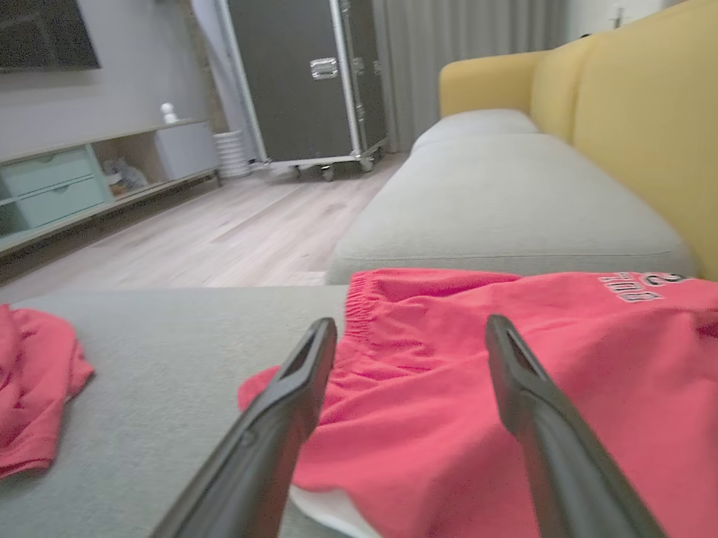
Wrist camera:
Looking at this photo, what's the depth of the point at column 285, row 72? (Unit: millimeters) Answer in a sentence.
The range from the camera to the point at column 285, row 72 is 2453 millimeters.

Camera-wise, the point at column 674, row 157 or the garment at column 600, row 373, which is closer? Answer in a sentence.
Of the garment at column 600, row 373 and the point at column 674, row 157, the one nearer the lens is the garment at column 600, row 373.

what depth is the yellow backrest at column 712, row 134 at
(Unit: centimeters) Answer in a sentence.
The yellow backrest at column 712, row 134 sits 46.7 centimeters from the camera.

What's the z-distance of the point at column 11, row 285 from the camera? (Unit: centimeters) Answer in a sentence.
The range from the camera to the point at column 11, row 285 is 171.1 centimeters.

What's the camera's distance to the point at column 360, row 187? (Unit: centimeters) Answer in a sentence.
The point at column 360, row 187 has a depth from the camera of 240.6 centimeters.

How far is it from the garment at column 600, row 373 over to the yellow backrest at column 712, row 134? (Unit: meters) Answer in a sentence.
The distance separating the garment at column 600, row 373 and the yellow backrest at column 712, row 134 is roughly 0.538 meters.

